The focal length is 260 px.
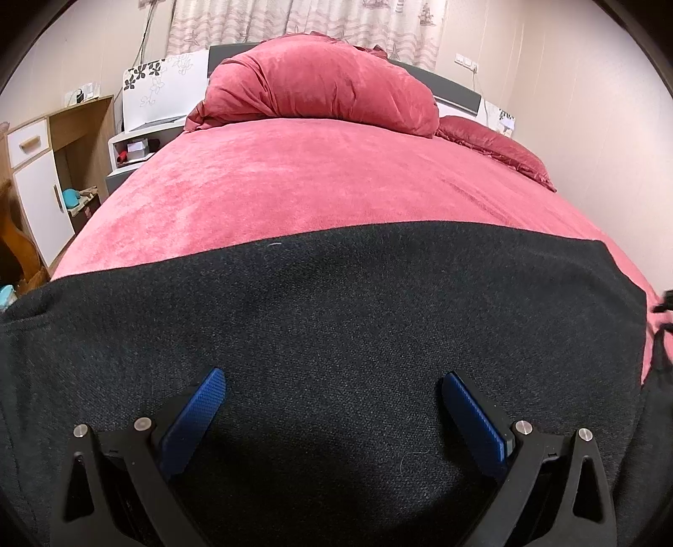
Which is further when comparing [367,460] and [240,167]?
[240,167]

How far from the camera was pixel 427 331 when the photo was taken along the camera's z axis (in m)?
0.12

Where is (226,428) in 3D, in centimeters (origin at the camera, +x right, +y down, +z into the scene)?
(-4.1, 5.2, 8.4)

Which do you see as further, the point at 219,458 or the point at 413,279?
the point at 413,279

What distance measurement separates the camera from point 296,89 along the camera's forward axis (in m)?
0.57

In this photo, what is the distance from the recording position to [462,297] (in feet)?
0.46

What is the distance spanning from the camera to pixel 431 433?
0.292 feet

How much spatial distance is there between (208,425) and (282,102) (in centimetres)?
79.8

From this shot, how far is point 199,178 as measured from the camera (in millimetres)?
246

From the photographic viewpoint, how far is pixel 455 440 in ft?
0.28

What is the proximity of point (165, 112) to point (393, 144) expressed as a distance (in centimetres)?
141.2

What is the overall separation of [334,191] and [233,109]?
1.930 ft

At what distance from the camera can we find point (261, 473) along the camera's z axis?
74mm

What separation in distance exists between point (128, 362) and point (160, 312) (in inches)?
1.19

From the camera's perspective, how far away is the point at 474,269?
0.509ft

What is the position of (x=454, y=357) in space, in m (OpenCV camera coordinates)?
(0.058, 0.031, 0.114)

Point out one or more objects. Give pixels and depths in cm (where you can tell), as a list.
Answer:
- bunched red duvet [324,88]: 59.5 cm
- wall [589,105]
- large dark grey garment [328,320]: 12.1 cm
- pink cover [320,181]: 25.7 cm
- red pillow [496,147]: 93.5 cm
- wooden cabinet [46,168]

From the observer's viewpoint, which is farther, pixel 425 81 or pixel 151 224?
pixel 425 81
